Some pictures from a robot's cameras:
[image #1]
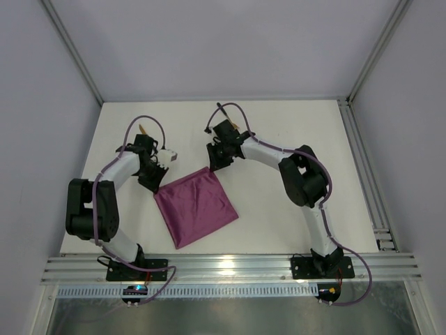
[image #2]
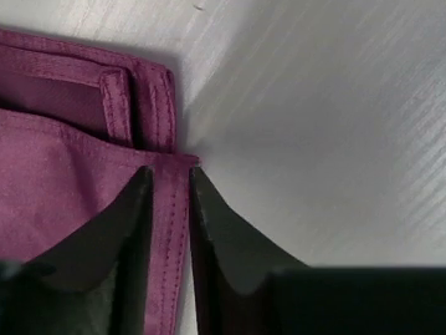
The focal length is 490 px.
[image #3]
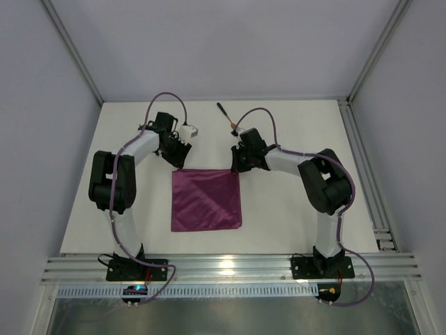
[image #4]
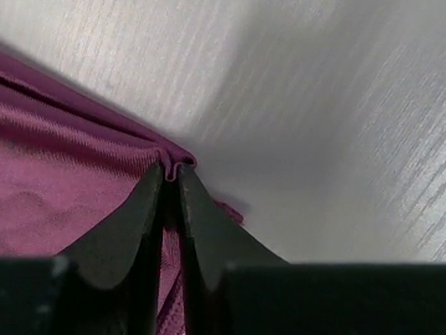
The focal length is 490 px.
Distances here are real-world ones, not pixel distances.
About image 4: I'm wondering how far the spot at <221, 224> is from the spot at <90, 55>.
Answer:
7.9 cm
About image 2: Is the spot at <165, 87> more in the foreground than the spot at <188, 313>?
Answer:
Yes
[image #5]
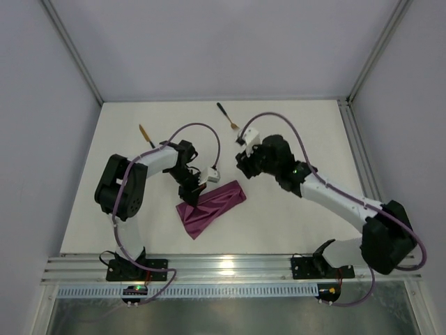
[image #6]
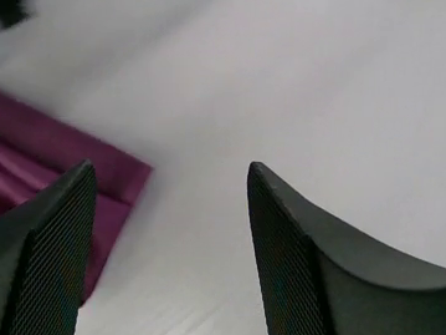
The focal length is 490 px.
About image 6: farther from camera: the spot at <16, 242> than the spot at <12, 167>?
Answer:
No
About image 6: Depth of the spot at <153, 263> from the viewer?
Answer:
29.9 cm
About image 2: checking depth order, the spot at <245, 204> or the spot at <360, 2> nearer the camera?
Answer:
The spot at <360, 2>
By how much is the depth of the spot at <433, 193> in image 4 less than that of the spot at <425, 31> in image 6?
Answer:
22.7 cm
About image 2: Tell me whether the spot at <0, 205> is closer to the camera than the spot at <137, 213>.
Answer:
No
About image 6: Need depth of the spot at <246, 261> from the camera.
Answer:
31.3 cm
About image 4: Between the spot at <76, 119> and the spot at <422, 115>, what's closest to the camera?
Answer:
The spot at <422, 115>
